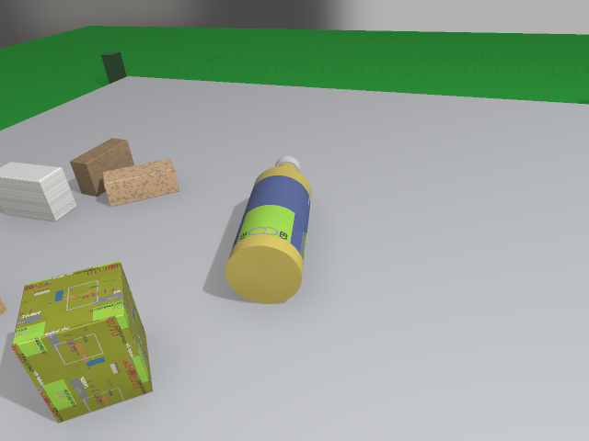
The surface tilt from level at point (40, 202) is 90°.
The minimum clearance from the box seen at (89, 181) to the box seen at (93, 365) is 253 millimeters.
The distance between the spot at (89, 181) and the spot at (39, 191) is 63 millimeters.
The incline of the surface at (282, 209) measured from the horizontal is 22°.
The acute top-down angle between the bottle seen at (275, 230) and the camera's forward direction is 7°.
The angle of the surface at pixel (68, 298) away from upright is 90°.
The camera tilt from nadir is 56°.
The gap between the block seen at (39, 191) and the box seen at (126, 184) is 38 millimeters.
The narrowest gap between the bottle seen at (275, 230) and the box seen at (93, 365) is 71 millimeters.
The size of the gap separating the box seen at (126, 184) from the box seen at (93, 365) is 220 millimeters.
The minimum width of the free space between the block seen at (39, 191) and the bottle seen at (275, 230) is 220 millimeters.
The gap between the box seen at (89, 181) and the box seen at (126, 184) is 10 millimeters.
